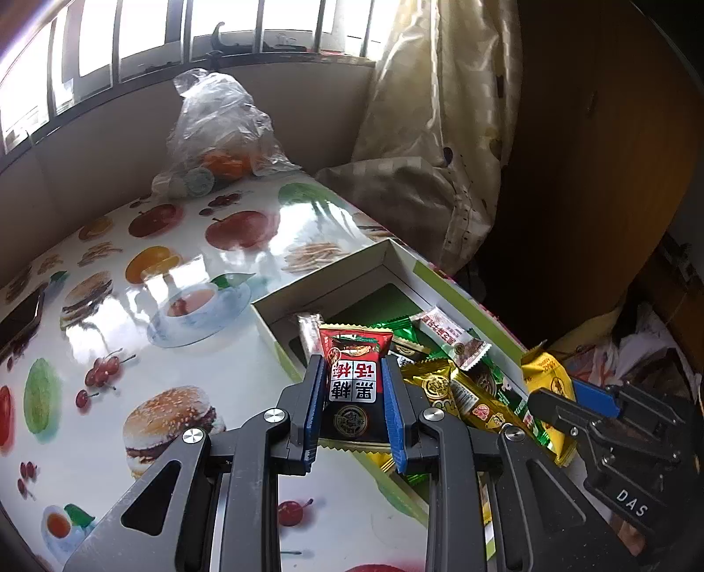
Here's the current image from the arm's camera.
Estimate the camera's range to the spot at pixel (528, 299). [centimeters] A rough figure will do. Return JSON.
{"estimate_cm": 81}

Find which of the table at (131, 309) and the curtain at (439, 132) lies farther from the camera. Return JSON.
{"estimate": "curtain"}

The curtain at (439, 132) is how far from the table at (131, 309) (centimeters)? A rough figure will do. Return JSON.
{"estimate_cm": 60}

So how far away from us is the open white box at (317, 288) in this picture (centimeters)? A rough figure will do. Return JSON.
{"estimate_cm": 23}

Which is at a greater distance from the camera, the spot at pixel (442, 412) or the spot at pixel (494, 122)? Return JSON.
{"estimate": "spot at pixel (494, 122)"}

Length of the straight line joining the open white box at (317, 288) and the spot at pixel (298, 352) (centimeters)? A rough figure will do. Return JSON.
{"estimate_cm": 6}

